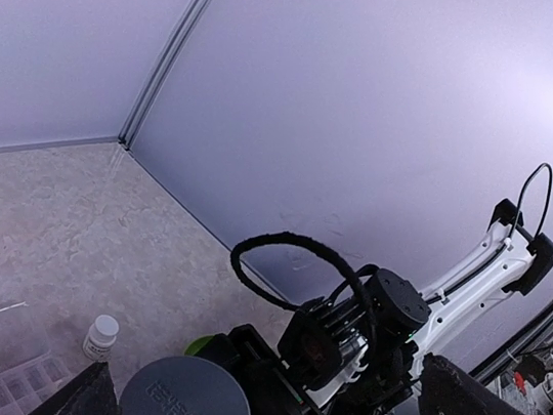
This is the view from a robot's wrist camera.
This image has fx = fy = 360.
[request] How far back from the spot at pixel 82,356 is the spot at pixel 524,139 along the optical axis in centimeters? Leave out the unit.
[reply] 19.2
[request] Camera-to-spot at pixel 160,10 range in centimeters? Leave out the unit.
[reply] 66.9
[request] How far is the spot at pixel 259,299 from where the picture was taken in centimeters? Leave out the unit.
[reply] 66.9
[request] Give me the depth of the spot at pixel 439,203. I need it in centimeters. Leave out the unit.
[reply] 64.8
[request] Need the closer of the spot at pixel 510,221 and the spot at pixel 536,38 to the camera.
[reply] spot at pixel 510,221
